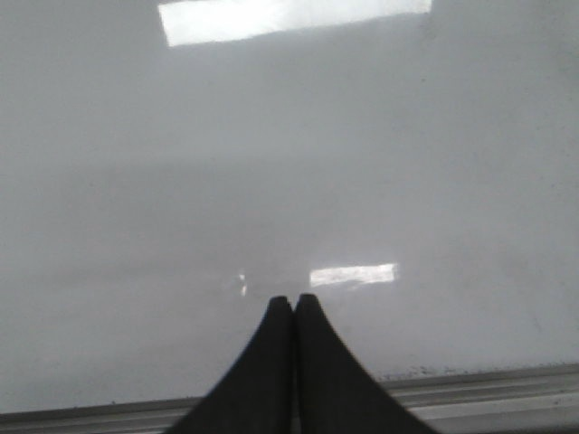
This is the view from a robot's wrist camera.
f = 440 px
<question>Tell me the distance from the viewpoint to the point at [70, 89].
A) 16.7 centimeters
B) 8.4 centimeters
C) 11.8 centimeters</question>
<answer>A</answer>
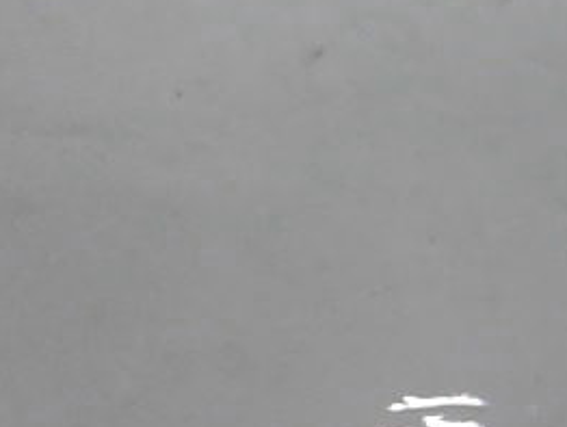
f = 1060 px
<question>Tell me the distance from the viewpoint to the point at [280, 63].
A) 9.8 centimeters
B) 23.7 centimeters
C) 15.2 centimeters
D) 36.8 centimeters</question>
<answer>C</answer>
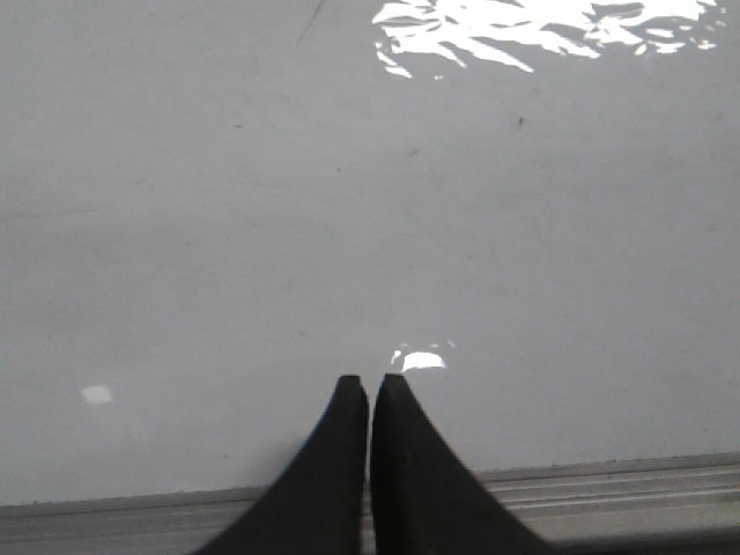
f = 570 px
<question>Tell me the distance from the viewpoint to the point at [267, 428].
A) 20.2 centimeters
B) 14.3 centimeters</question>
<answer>B</answer>
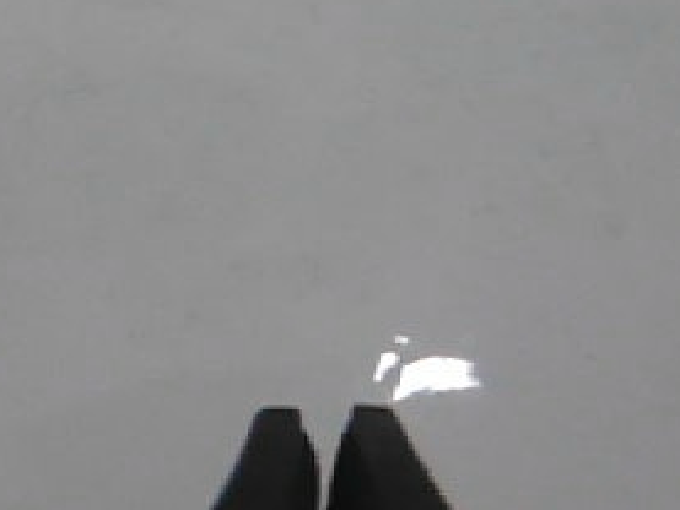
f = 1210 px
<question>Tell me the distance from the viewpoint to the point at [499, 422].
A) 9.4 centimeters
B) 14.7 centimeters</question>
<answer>B</answer>
